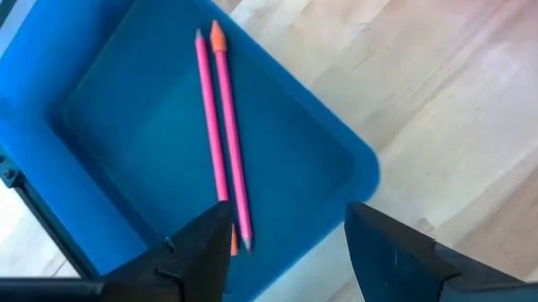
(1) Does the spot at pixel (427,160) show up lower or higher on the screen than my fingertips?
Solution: Higher
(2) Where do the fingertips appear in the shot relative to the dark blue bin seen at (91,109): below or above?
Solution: Below
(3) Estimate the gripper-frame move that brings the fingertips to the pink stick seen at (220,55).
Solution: 4.6 cm left; 4.8 cm up; 16.8 cm forward
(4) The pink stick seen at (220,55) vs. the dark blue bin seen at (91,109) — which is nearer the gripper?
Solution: The pink stick
